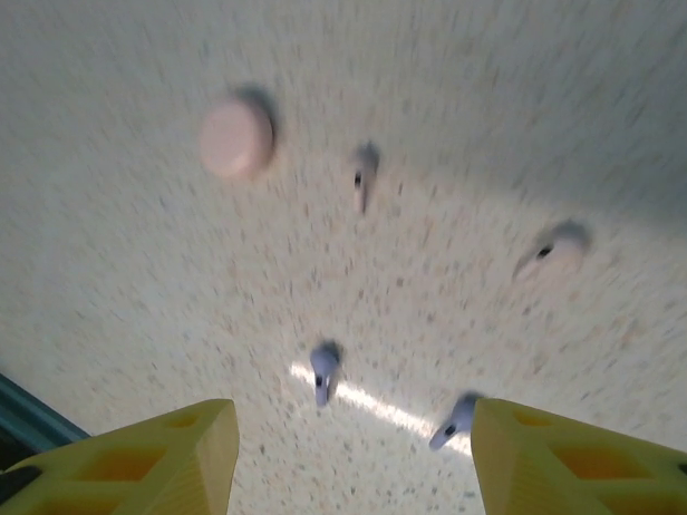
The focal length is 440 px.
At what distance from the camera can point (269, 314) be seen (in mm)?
263

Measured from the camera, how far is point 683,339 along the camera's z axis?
17.5 centimetres

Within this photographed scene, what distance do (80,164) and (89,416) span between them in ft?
0.64

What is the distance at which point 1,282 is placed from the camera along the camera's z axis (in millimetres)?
388

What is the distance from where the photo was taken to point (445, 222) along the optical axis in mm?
216

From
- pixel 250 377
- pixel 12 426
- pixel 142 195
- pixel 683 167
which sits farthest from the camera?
pixel 12 426

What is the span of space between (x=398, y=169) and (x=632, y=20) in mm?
117

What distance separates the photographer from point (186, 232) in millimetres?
291

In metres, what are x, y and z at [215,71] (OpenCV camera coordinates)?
(-0.082, -0.119, 0.278)

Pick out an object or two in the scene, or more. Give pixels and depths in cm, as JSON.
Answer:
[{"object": "round pink case", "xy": [238, 137], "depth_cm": 24.7}]

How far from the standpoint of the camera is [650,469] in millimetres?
61

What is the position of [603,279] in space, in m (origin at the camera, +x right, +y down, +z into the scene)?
(0.113, 0.009, 0.187)

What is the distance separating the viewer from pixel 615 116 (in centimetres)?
18.4

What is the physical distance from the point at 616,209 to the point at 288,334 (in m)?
0.18

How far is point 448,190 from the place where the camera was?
0.21 meters

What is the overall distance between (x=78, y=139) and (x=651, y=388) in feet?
1.31

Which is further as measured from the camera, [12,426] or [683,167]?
[12,426]

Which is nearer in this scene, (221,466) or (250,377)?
(221,466)
